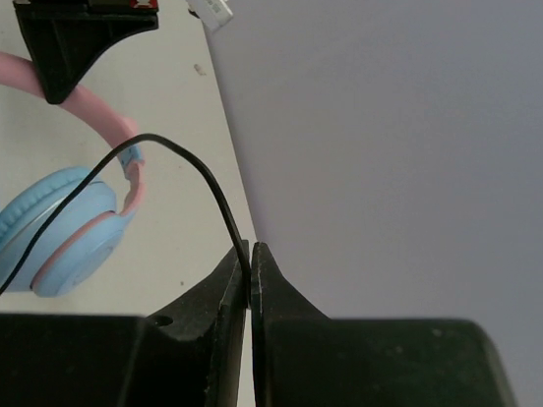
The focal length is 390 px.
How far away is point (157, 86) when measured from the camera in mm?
711

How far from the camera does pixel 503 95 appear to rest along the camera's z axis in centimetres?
55.5

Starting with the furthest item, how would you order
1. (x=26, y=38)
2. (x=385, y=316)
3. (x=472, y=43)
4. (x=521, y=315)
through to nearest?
(x=385, y=316) → (x=472, y=43) → (x=521, y=315) → (x=26, y=38)

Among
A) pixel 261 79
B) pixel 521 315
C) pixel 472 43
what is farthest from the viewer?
pixel 261 79

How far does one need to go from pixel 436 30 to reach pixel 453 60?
0.059 meters

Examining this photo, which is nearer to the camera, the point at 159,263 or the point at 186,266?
the point at 159,263

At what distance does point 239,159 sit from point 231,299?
75.5cm

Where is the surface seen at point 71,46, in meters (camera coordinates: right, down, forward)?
(-0.159, -0.125, 0.303)

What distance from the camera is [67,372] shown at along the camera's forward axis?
0.100 ft

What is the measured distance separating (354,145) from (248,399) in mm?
656

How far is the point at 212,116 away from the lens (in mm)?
818

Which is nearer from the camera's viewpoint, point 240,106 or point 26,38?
point 26,38

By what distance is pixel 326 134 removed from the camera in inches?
28.23

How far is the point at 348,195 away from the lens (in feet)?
2.261

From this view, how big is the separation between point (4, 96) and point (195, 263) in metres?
0.353

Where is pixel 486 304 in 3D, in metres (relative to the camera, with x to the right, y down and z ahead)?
(0.315, 0.148, 0.560)

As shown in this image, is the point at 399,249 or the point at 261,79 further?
the point at 261,79

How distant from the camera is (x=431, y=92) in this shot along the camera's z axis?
2.012ft

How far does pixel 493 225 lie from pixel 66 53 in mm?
569

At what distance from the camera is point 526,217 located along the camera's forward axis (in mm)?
535

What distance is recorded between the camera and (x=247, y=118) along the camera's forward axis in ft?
2.711

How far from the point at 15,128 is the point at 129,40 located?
0.304 m

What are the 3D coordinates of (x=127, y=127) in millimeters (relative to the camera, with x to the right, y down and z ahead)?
(-132, -70, 352)
